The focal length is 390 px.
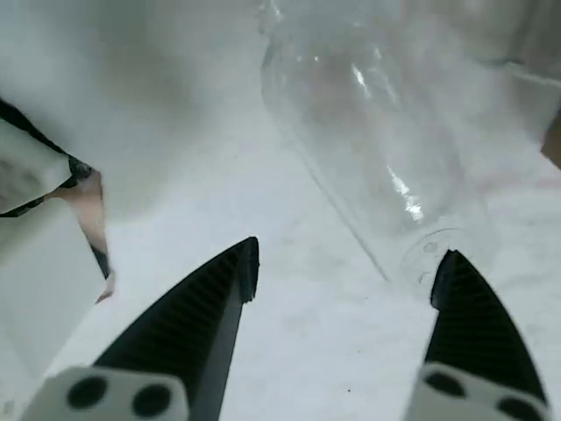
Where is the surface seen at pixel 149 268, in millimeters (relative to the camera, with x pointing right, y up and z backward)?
(-66, -27, -188)

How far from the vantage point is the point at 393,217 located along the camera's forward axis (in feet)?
0.539

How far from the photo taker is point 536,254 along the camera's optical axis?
0.168 meters

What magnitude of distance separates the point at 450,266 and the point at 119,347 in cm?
9.3

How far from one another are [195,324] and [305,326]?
0.108 metres

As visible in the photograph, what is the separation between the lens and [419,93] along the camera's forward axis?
0.464 feet

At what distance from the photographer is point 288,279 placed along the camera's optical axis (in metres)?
0.184

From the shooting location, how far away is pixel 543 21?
0.421 feet

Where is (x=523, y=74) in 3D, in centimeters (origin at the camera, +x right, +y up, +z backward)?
(8.1, 4.7, -13.6)

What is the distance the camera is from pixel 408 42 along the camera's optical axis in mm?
135

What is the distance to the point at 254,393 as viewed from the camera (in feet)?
0.722

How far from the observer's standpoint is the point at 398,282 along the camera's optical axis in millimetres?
180

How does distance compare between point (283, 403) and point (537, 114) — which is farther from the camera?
point (283, 403)

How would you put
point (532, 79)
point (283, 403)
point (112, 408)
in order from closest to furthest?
point (112, 408)
point (532, 79)
point (283, 403)

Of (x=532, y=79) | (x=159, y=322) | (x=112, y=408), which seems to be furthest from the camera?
(x=532, y=79)

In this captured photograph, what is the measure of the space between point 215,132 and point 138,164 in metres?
0.037

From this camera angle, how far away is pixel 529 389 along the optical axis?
77 millimetres

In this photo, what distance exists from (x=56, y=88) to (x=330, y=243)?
125 millimetres

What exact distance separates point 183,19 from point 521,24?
0.113 m

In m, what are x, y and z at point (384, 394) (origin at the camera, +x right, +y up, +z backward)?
(0.051, -0.098, -0.212)

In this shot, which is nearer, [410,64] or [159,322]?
[159,322]

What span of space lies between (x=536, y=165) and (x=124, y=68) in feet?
0.519
